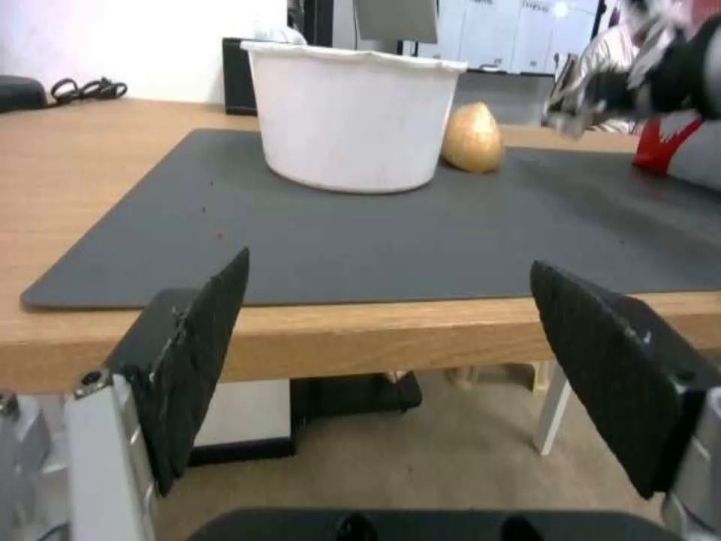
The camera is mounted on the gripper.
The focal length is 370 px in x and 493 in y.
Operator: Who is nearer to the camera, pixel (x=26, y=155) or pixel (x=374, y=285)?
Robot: pixel (x=374, y=285)
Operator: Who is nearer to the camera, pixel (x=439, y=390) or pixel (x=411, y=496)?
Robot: pixel (x=411, y=496)
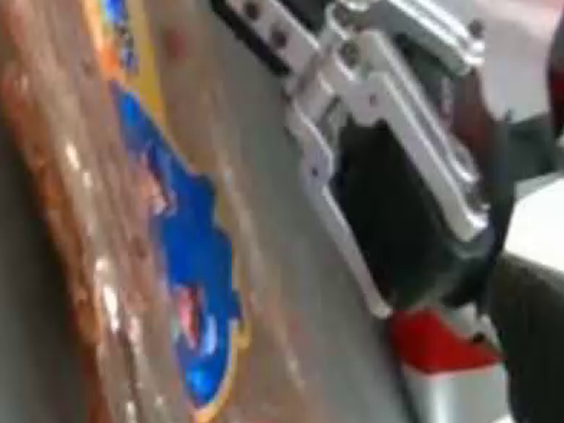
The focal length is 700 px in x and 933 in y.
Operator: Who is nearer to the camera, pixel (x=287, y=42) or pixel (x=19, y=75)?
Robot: pixel (x=19, y=75)
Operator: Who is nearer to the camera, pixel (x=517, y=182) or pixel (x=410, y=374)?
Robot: pixel (x=517, y=182)
